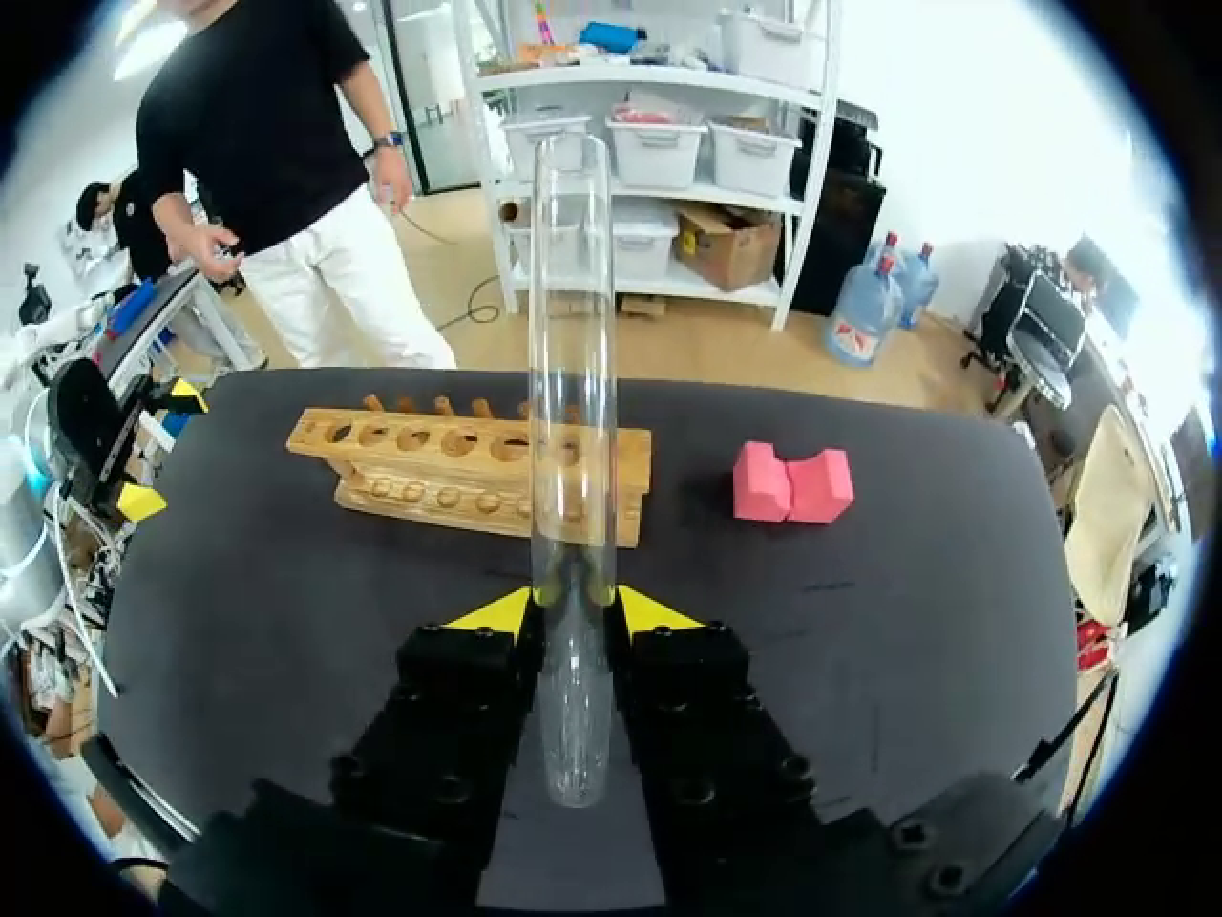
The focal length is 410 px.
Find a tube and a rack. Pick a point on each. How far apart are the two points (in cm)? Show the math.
Tube: pixel (569, 218), depth ≈ 9.2 cm
Rack: pixel (680, 285), depth ≈ 144.5 cm
Gap in the image plane ≈ 66.7 cm
Depth gap = 144.5 − 9.2 = 135.3 cm
Total distance = √(gap in the image plane² + depth gap²) = √(66.7² + 135.3²) = 150.8 cm
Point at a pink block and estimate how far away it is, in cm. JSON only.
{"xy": [821, 478], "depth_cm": 24.9}
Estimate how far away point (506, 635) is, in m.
0.08
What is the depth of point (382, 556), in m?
0.26
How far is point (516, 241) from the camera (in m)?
1.39
